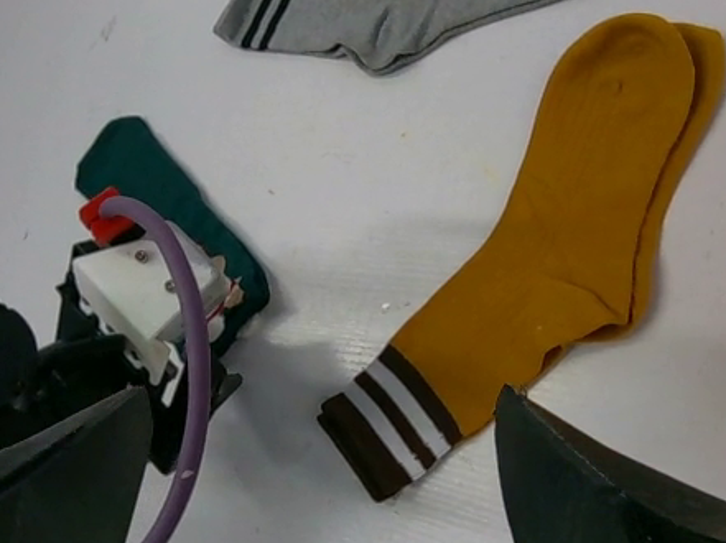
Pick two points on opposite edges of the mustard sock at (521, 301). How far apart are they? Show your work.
Real size ≈ 31.5 cm
Opposite edges: (388, 497), (710, 28)
Size in the image = √((710 − 388)² + (497 − 28)²) = 569 px
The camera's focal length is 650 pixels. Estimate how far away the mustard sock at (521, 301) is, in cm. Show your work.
Depth = focal length × real size ÷ size in the image = 650 × 31.5 ÷ 569 = 36.0 cm
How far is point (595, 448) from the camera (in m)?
0.107
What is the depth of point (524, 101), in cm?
40.1
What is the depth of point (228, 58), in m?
0.533
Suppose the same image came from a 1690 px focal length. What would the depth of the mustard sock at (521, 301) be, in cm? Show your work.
Depth = focal length × real size ÷ size in the image = 1690 × 31.5 ÷ 569 = 93.6 cm
